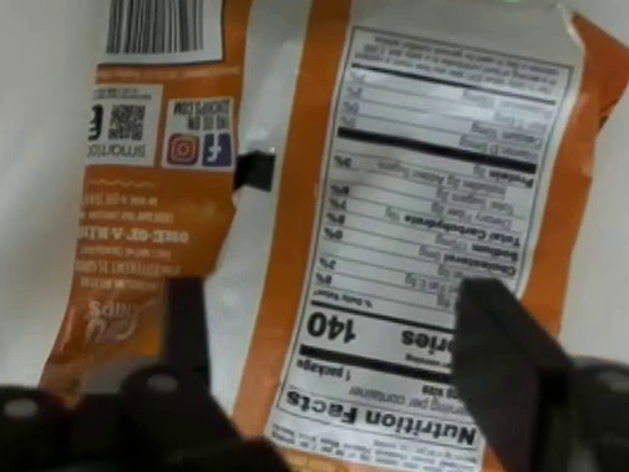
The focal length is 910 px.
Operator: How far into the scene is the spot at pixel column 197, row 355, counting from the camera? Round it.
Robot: 13 cm
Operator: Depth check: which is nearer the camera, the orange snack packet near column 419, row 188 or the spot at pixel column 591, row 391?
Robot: the spot at pixel column 591, row 391
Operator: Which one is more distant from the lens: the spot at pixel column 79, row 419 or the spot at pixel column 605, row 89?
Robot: the spot at pixel column 605, row 89
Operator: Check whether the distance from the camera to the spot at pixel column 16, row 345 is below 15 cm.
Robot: no
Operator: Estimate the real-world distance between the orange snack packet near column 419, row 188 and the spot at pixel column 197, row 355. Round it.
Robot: 9 cm
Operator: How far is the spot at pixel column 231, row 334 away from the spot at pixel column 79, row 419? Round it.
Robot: 9 cm
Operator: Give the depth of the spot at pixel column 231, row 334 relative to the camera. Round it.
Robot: 21 cm
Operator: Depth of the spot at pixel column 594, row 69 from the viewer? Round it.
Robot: 21 cm
